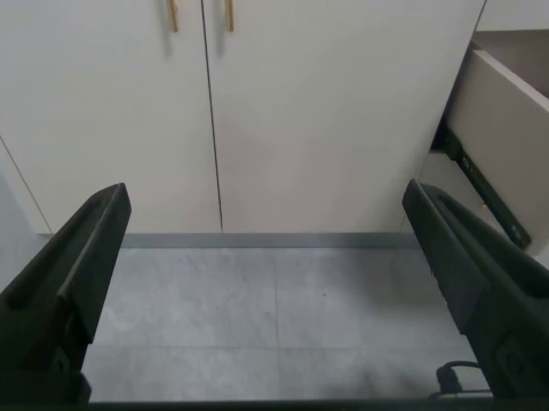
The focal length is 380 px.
the point at x=302, y=79 z distance from camera: 64 centimetres.
the point at x=117, y=137 depth value: 68 centimetres.
range the point at x=185, y=155 to the point at x=302, y=79: 26 centimetres.
estimated depth of the point at x=185, y=155: 73 centimetres.
the point at x=404, y=113 z distance from camera: 70 centimetres.
Euclidean the point at x=117, y=137–the point at x=138, y=163: 7 centimetres.
viewer distance to the point at x=138, y=163: 73 centimetres.
